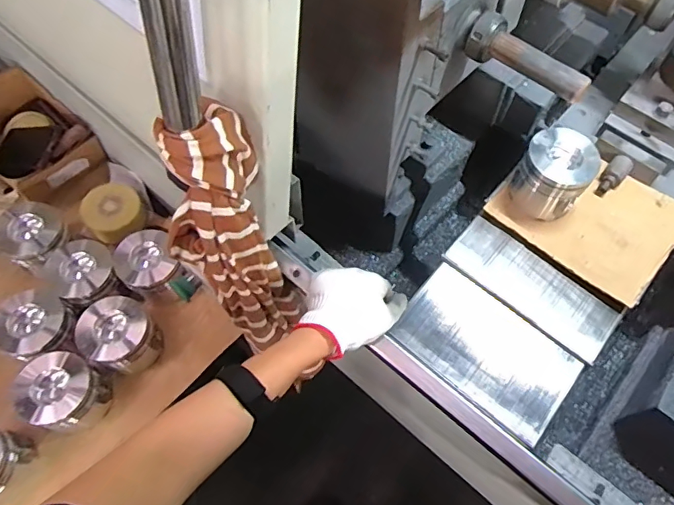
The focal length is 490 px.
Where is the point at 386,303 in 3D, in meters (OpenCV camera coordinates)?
(0.057, 0.058, 0.554)

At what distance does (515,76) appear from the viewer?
0.78 metres

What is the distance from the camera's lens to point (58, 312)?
2.387 ft

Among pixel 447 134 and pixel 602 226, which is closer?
pixel 602 226

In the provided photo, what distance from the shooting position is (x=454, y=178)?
3.244 ft

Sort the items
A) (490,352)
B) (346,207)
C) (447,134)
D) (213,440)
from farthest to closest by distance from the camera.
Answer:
(346,207)
(447,134)
(490,352)
(213,440)

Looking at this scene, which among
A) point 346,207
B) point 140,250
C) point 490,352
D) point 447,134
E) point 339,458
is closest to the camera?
point 490,352

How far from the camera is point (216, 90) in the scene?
18.03 inches

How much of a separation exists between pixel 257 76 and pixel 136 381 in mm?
541

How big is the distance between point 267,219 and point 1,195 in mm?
591

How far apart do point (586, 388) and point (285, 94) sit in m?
0.80

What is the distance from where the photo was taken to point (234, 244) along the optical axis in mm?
481

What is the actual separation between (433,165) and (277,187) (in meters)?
0.43

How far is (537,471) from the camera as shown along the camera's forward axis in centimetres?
50.2

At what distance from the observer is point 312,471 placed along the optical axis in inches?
50.47

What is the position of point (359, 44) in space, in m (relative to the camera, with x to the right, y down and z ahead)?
(0.028, -0.250, 0.585)

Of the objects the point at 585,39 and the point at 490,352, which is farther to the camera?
the point at 585,39

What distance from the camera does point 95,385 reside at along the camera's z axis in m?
0.69

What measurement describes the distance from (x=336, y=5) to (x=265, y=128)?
228mm

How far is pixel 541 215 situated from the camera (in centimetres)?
66.9

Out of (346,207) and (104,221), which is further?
(346,207)

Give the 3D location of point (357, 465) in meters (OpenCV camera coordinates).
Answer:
(0.057, 0.579, 1.326)

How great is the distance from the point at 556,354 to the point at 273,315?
35.6 cm
